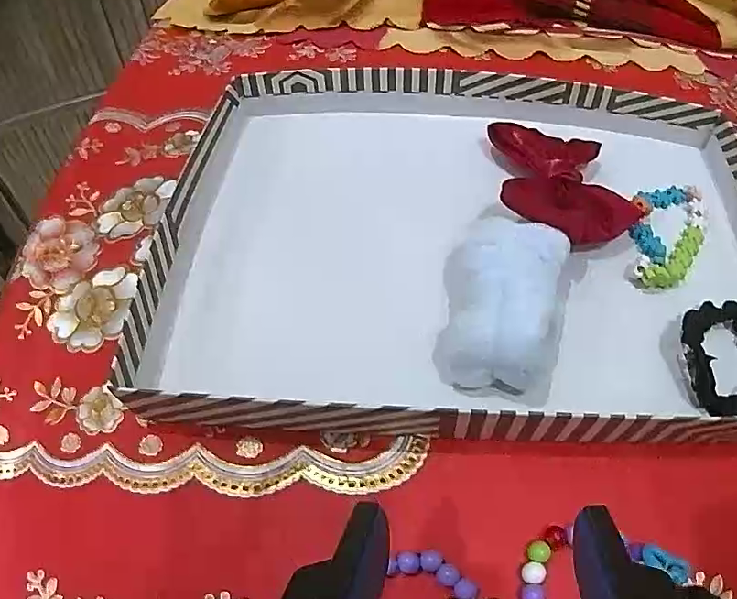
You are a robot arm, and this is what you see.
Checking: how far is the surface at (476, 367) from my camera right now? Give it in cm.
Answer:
23.2
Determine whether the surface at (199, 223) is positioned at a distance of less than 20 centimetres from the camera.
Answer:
No
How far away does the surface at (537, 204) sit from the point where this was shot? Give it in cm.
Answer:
26.4
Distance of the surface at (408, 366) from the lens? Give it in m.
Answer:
0.261
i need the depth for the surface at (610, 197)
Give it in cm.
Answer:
28.7
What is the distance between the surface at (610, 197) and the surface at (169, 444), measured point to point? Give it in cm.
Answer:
26.1
